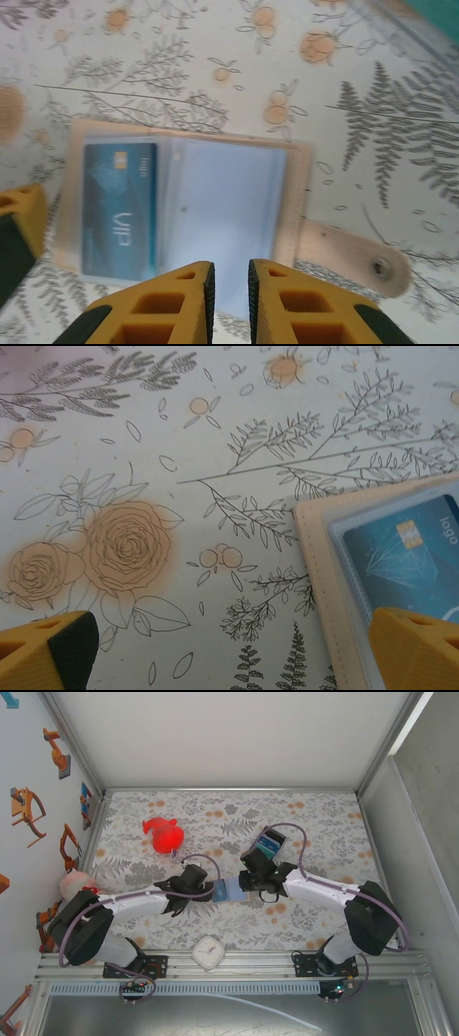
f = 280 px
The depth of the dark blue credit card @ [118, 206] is 18.4 cm.
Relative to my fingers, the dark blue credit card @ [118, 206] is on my left.
